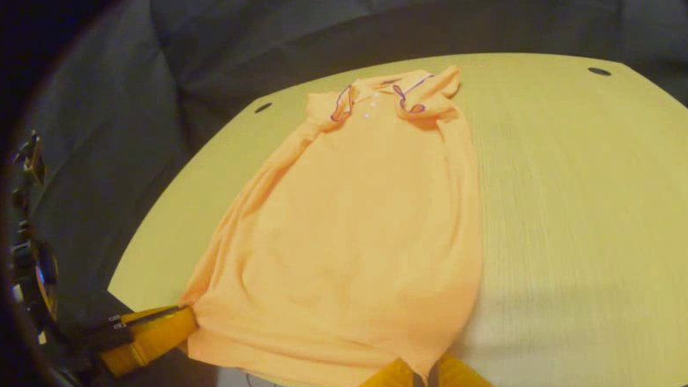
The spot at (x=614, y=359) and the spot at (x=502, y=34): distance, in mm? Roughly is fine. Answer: Roughly 744 millimeters in a straight line.
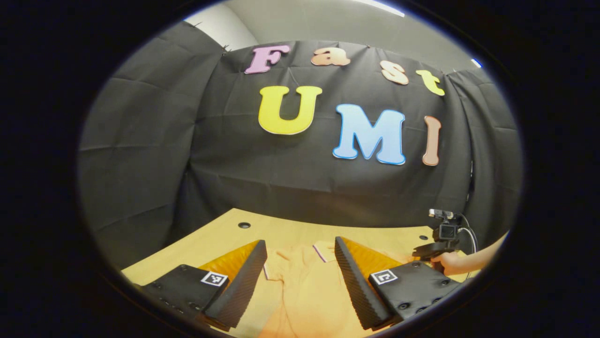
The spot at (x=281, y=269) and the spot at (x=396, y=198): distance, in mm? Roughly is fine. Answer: Roughly 679 millimeters in a straight line.
